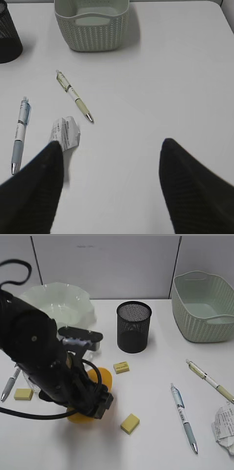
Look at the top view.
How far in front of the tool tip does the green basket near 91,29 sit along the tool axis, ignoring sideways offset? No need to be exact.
376 mm
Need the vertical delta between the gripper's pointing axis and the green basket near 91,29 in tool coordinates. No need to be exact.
21 mm up
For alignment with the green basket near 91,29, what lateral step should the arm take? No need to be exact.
31 mm to the left
